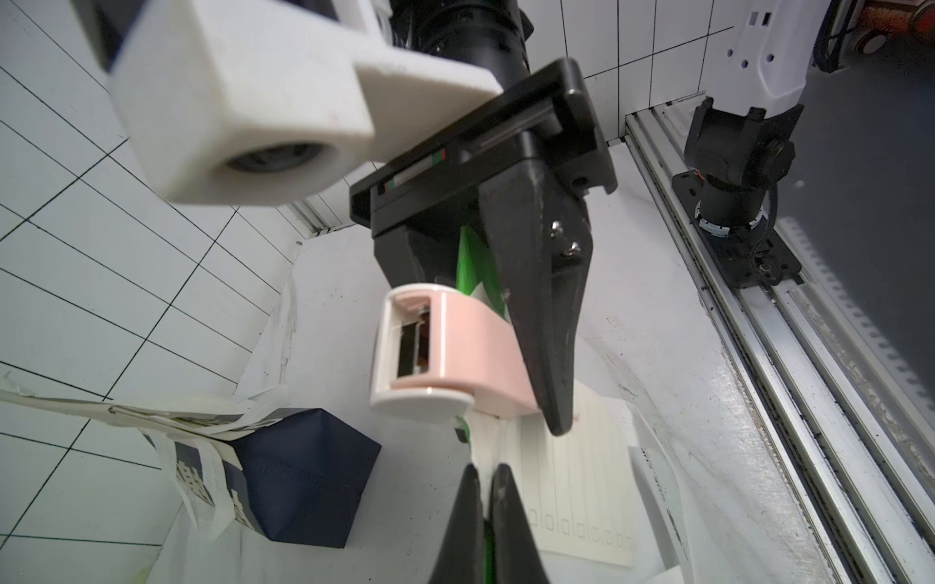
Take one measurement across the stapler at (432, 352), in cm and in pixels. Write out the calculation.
Actual size ≈ 4.5 cm
Endpoints: (375, 349), (522, 357)
Size in pixels = √((522 - 375)² + (357 - 349)²) = 147 px
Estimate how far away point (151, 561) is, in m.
0.418
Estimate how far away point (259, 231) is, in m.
0.656
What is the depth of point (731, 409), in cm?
30.5
